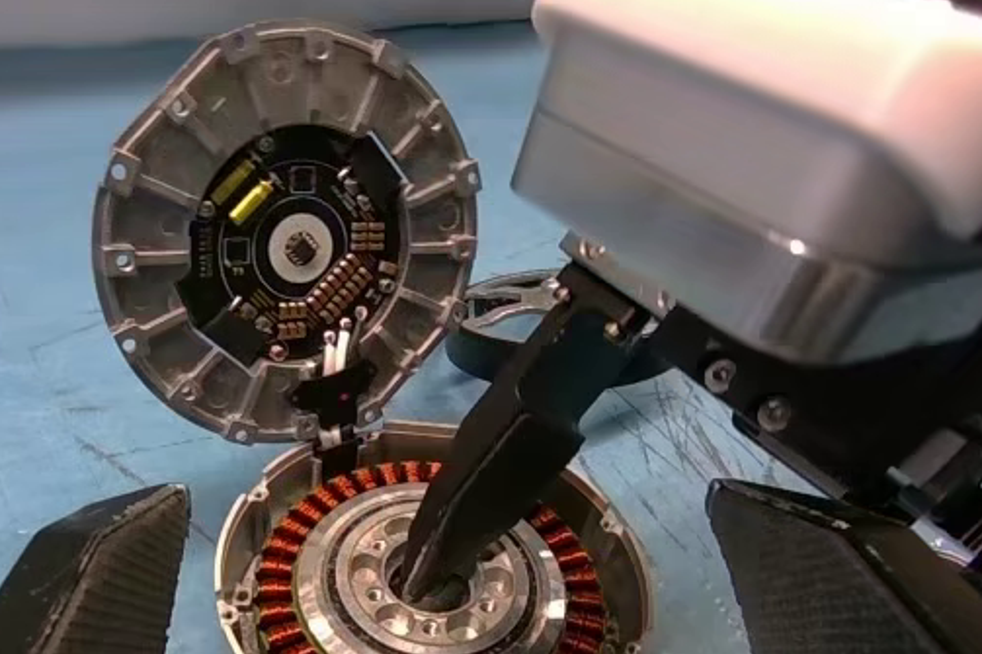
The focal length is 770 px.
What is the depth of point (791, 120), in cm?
6.8
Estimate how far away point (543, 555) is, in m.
0.179
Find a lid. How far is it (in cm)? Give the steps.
Position in the image: (287, 196)
Edge pixels: (155, 391), (417, 73)
Apparent span = √((417 - 155)² + (391 - 73)²) = 412 px
Actual span ≈ 9.0 cm
Depth = focal length · actual span / apparent span = 770 · 9.0 / 412 = 16.8 cm
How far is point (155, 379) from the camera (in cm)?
16.8
